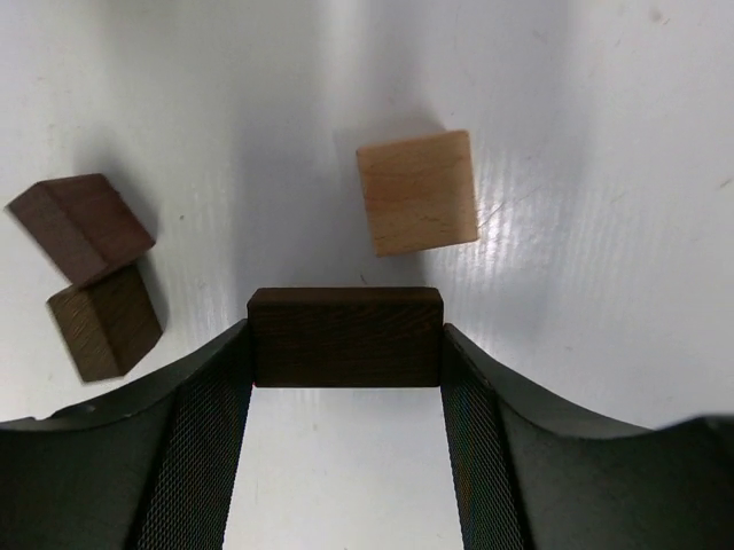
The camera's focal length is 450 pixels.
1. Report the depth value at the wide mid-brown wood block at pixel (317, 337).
Its depth is about 13.6cm.
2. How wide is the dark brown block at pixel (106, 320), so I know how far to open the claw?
Approximately 2.9cm.
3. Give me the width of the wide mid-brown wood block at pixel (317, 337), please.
3.1cm
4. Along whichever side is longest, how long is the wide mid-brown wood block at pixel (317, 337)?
around 5.7cm
